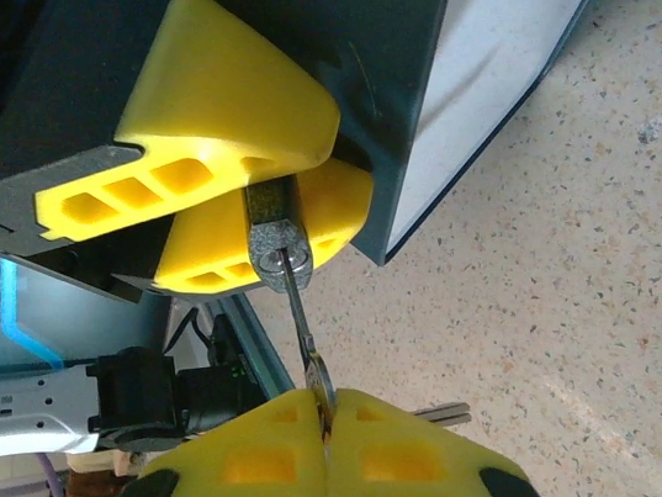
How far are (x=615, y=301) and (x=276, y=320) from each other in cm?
31.2

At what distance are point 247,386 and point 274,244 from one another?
1.357 ft

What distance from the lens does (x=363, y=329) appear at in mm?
337

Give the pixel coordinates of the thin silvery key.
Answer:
(300, 312)

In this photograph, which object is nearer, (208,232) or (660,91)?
(208,232)

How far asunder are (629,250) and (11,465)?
6807 millimetres

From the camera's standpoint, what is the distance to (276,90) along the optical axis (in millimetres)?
91

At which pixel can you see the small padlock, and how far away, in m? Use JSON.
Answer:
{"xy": [277, 237], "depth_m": 0.097}

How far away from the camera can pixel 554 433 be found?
21.4cm

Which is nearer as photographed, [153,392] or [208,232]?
[208,232]

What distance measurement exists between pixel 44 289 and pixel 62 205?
0.70 metres

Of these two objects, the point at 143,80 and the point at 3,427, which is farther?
the point at 3,427

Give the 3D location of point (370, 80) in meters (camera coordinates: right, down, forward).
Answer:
(0.008, -0.034, 0.098)

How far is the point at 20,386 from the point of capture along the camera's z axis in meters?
0.39

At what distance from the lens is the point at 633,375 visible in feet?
0.61

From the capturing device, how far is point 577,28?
0.21 m

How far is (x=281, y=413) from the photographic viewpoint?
0.08 metres

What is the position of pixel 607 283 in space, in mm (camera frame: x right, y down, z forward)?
(111, 14, 195)

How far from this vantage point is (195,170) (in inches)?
3.69
